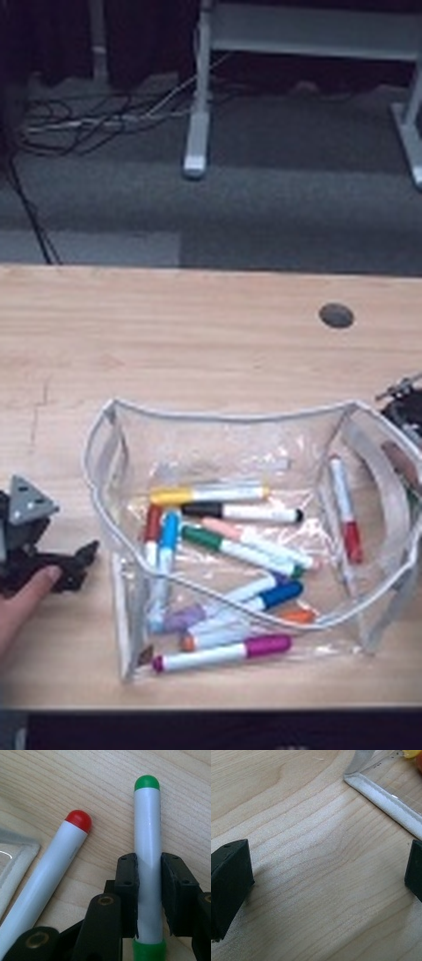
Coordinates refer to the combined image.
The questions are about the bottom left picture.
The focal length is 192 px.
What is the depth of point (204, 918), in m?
0.062
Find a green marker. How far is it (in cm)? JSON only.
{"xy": [148, 859], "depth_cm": 8.5}
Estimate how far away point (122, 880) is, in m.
0.071
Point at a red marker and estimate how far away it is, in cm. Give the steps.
Pixel: (41, 885)
Edges: (27, 883), (50, 896)
Span in pixels = √((50 − 27)² + (896 − 883)²) = 26 px
True span ≈ 1.4 cm
Distance = focal length × true span / span in pixels = 192 × 1.4 / 26 = 10.3 cm
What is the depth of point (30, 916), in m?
0.100
